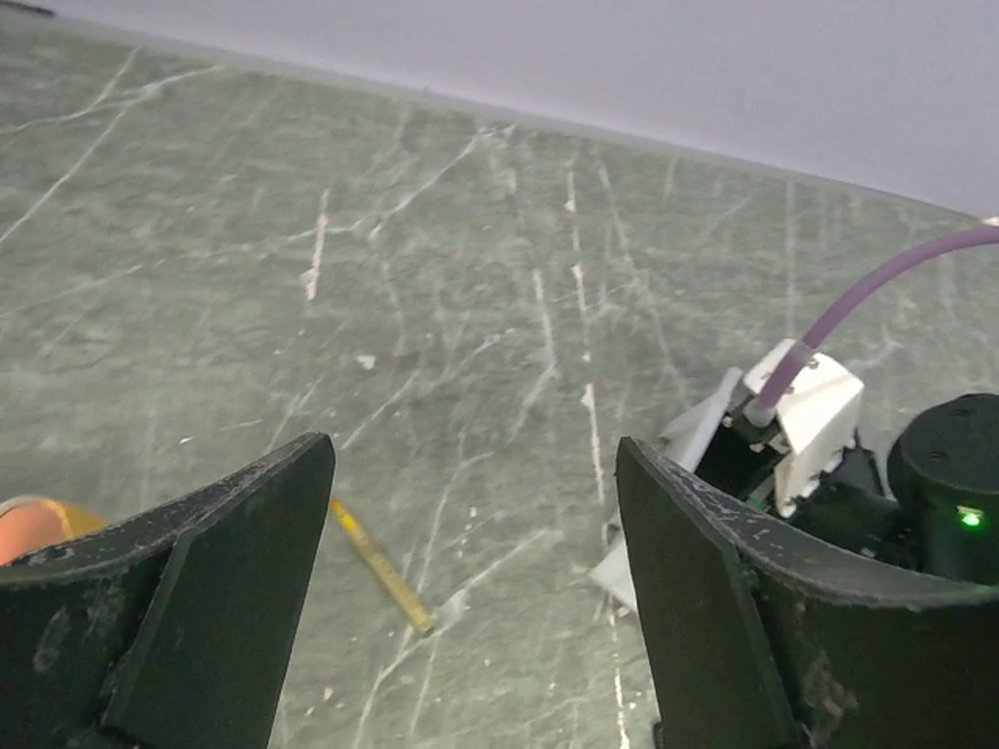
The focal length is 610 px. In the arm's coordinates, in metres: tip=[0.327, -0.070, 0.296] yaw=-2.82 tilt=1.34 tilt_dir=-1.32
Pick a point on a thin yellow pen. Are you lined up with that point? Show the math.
Thin yellow pen: at (372, 554)
Where the gripper would land if it went straight down: (376, 595)
Gap right in the image: about -0.006 m
Gap up in the image: about 0.024 m
Image right, in the arm's axes = (cos(yaw), sin(yaw)) = (cos(-2.82), sin(-2.82)) = (-0.949, -0.316)
Image up, in the arm's axes = (-sin(yaw), cos(yaw)) = (0.316, -0.949)
Move = gap right * image right + gap up * image up = -0.006 * (-0.949, -0.316) + 0.024 * (0.316, -0.949) = (0.013, -0.021) m
Target = tip + move = (0.327, -0.070) + (0.013, -0.021) = (0.340, -0.091) m
Distance to move = sqrt(0.013^2 + (-0.021)^2) = 0.025 m
Lined up (within 0.02 m)? 0.025 >= 0.02, so no
